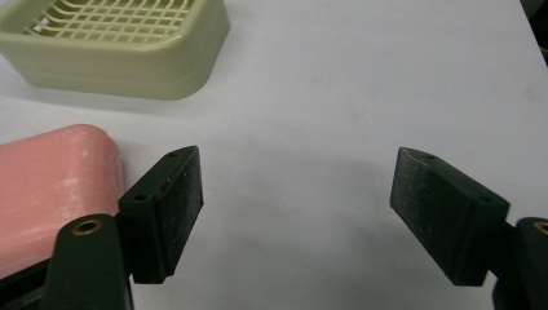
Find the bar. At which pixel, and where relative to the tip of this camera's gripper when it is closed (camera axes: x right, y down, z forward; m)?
(52, 186), offset (-0.088, 0.005, -0.013)

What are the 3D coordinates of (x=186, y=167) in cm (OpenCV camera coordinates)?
(-2.4, 0.4, 7.9)

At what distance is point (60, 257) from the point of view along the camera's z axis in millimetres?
51

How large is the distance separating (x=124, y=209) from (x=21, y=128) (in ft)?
0.474

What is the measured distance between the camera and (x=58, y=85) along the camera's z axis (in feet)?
0.544

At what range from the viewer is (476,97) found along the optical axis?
0.484 feet

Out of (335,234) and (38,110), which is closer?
(335,234)

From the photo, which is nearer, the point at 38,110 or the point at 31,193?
the point at 31,193

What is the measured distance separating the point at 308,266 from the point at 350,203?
0.106ft

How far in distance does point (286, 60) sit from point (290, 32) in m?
0.027

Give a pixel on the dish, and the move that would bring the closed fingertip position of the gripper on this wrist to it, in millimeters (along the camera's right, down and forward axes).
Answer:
(123, 45), offset (-82, -60, 24)

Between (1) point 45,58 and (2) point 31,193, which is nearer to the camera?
(2) point 31,193

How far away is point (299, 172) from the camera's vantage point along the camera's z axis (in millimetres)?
130

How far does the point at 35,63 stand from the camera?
6.06 inches

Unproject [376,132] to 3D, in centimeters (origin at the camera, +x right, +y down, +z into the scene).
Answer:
(5.1, -1.1, 13.9)

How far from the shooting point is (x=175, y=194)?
71 millimetres

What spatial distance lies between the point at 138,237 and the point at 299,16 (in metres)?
0.182

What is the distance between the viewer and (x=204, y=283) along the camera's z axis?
10.7cm

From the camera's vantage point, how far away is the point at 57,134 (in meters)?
0.112
